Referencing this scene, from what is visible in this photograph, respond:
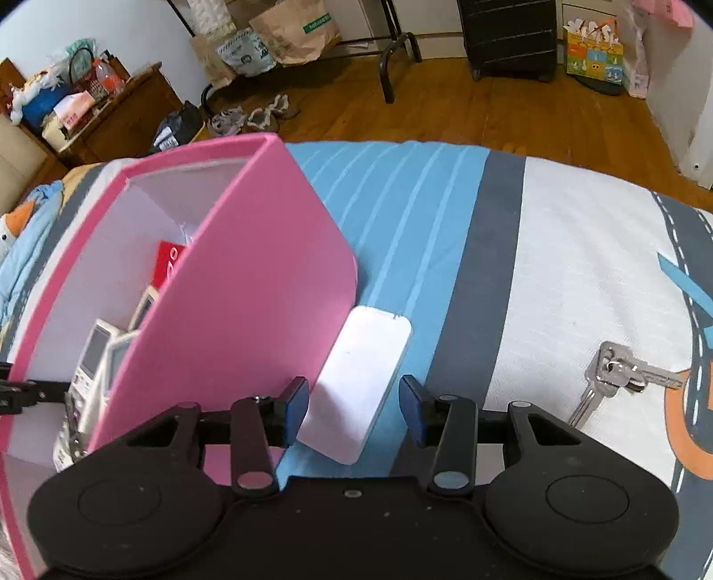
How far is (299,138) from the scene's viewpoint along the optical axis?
3.560 feet

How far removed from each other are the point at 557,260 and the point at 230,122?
1458 mm

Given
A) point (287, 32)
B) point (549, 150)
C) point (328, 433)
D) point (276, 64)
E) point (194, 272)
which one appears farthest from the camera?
point (276, 64)

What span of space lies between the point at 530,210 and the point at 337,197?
0.144m

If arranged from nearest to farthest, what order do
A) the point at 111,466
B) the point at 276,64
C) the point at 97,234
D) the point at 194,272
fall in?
the point at 111,466
the point at 194,272
the point at 97,234
the point at 276,64

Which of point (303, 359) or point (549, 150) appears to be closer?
point (303, 359)

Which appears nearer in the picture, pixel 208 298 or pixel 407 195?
pixel 208 298

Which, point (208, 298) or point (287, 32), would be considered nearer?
point (208, 298)

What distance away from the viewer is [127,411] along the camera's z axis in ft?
0.280

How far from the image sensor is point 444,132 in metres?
0.896

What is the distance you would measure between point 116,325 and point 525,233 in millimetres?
336

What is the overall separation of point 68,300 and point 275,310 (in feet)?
0.718

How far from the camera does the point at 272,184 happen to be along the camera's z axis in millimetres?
119

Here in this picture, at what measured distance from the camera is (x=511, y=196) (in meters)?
0.201

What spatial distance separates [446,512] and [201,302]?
0.316ft

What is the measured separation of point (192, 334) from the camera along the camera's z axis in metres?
0.105

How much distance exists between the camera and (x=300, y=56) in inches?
40.77

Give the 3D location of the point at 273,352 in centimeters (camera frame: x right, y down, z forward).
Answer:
(-3.5, 1.8, 14.4)

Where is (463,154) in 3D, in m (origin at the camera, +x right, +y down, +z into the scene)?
(0.089, -0.126, 0.236)

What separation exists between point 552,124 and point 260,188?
1110 millimetres

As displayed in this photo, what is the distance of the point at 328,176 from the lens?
26.7 cm

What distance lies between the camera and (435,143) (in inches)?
10.10

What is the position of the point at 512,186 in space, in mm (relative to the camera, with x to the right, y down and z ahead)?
(114, -89, 205)
